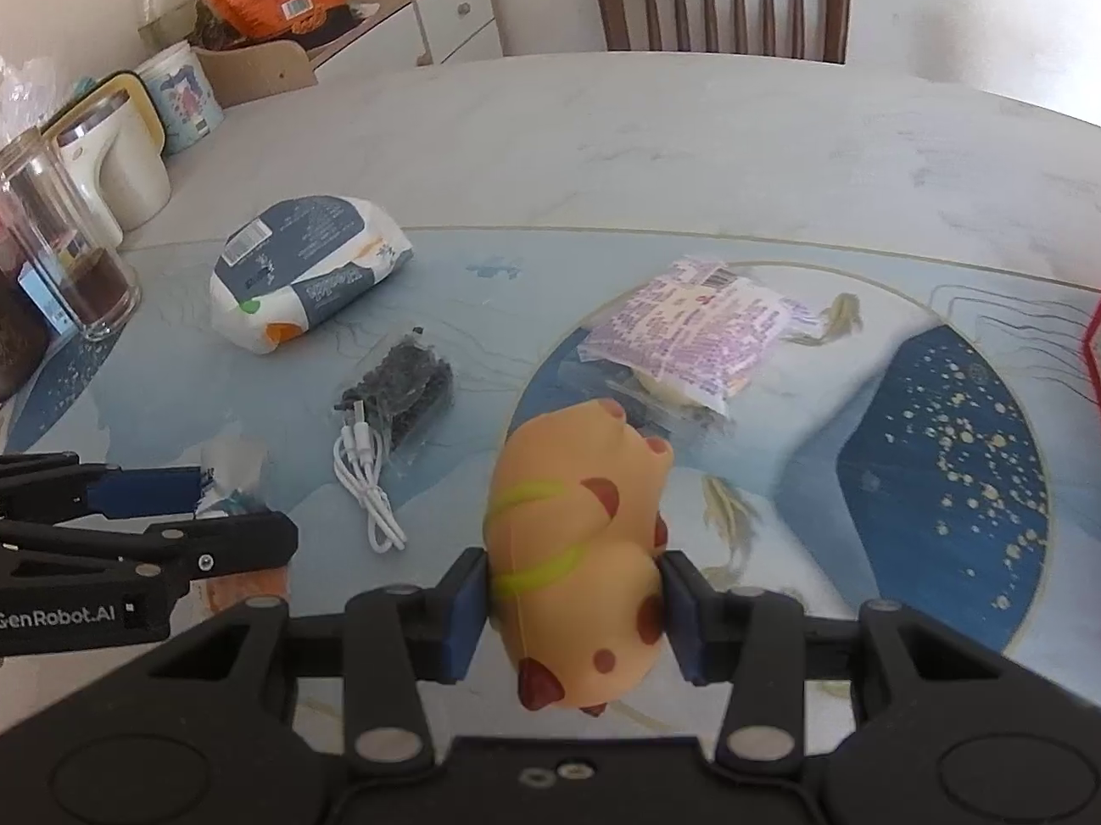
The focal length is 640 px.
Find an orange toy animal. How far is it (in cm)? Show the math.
Pixel: (579, 524)
Opposite edges: (485, 551), (657, 560)
Size in pixels = √((657 − 485)² + (560 − 551)²) = 172 px
Physical size ≈ 3.7 cm
Depth = focal length × physical size ÷ size in pixels = 640 × 3.7 ÷ 172 = 13.8 cm
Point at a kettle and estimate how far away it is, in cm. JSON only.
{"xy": [113, 168], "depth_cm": 45.7}
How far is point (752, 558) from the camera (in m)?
0.231
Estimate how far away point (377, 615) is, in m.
0.087
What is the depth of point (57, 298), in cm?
37.4
